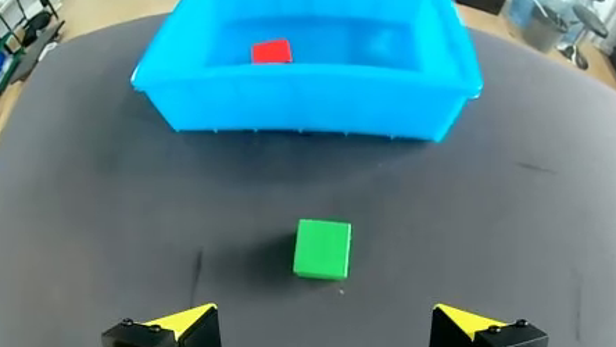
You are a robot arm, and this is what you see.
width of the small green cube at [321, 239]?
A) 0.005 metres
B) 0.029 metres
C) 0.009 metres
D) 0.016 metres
B)
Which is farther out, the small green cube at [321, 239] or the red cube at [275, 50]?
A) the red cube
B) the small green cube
A)
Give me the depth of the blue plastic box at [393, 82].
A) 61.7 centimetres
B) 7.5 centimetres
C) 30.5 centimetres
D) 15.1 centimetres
D)
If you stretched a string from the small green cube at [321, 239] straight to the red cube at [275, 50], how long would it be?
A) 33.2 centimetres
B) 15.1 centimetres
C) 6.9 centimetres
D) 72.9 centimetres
B)
